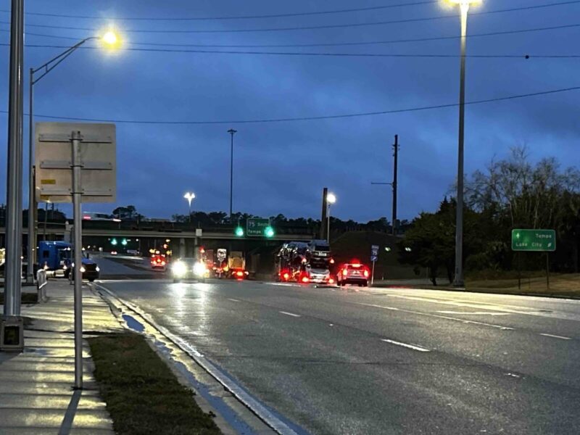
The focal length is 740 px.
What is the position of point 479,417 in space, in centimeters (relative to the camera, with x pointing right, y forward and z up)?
(211, 825, -223)

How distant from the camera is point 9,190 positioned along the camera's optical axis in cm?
1188

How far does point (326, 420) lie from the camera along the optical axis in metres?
8.24

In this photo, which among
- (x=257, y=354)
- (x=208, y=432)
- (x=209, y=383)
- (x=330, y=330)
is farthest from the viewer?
(x=330, y=330)

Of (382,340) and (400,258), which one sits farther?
(400,258)

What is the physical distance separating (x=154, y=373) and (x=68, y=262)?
4748 cm

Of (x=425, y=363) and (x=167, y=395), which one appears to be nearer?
(x=167, y=395)

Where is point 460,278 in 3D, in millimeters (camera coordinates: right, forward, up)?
(8990, 39156, -3240)

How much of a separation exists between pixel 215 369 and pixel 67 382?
2.68 m

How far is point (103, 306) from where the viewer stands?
23781 millimetres

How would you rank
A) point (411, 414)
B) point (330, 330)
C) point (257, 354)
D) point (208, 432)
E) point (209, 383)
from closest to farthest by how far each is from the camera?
point (208, 432)
point (411, 414)
point (209, 383)
point (257, 354)
point (330, 330)

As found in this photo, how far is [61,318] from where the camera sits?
1839 cm

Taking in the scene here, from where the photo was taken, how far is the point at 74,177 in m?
8.52

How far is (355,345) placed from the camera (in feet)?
47.1

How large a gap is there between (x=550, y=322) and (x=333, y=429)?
12195 millimetres

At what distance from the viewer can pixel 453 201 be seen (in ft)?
224

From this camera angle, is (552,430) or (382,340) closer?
(552,430)

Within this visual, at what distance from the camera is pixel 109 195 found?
8680 mm

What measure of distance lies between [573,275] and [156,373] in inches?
1560

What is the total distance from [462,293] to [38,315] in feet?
68.0

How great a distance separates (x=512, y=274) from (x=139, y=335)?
1826 inches

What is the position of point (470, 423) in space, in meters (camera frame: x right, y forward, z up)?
(1.94, 7.98, -2.22)

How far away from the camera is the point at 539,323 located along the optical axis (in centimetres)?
1820
